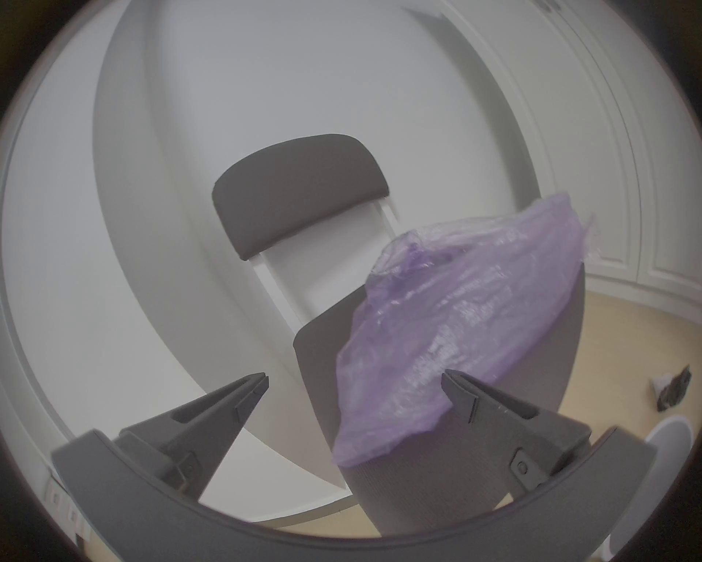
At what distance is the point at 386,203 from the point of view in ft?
1.53

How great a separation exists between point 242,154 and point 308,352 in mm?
468

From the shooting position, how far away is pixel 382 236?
1.722 feet

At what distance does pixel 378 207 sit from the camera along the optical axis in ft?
1.54

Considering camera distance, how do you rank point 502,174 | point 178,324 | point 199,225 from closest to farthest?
point 178,324
point 199,225
point 502,174

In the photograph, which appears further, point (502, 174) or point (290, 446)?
point (502, 174)

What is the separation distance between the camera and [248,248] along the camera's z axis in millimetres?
320

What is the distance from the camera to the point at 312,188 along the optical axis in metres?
0.36

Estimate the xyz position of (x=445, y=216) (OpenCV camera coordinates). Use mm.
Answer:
(327, -226, 588)

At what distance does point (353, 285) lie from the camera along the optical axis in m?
0.52

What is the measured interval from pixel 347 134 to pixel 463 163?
1.548 feet

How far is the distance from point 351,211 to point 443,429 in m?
0.48

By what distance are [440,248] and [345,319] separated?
7.87 inches

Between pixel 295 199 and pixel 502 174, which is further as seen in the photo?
pixel 502 174

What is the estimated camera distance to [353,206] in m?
0.41

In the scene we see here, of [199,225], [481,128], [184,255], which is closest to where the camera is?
[184,255]

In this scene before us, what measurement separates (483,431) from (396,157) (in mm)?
621

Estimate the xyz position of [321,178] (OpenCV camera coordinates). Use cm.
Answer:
(-6.0, -21.9, 36.7)

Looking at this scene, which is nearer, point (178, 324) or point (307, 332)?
point (178, 324)

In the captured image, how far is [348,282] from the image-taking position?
20.15 inches

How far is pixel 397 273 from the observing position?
0.867ft

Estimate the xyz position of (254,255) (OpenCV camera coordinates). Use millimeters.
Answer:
(-182, -52, 334)

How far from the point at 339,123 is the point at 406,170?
23.6 centimetres
